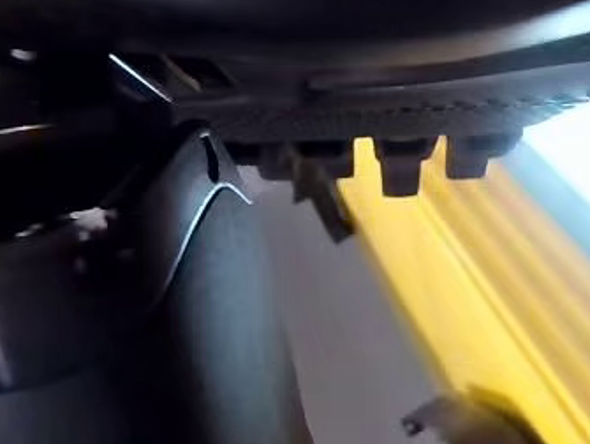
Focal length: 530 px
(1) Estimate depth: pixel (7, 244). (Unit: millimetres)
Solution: 48 mm
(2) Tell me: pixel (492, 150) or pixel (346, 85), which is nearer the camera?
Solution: pixel (346, 85)
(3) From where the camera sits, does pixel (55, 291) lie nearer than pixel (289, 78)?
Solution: yes
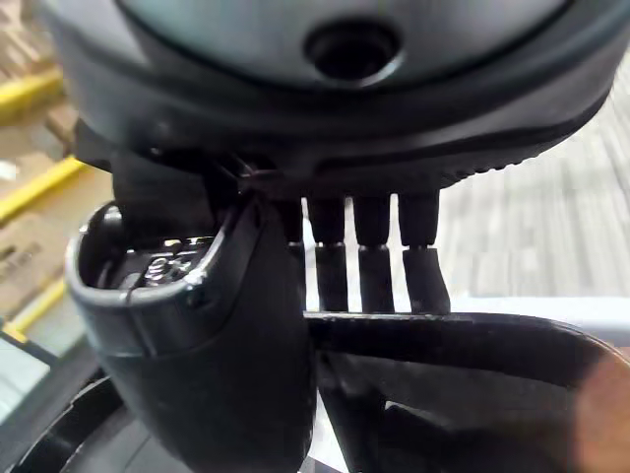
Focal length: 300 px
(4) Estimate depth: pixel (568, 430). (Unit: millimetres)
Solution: 98 mm
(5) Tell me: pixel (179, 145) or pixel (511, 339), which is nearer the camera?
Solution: pixel (179, 145)
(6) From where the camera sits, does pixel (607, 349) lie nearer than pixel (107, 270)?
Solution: no
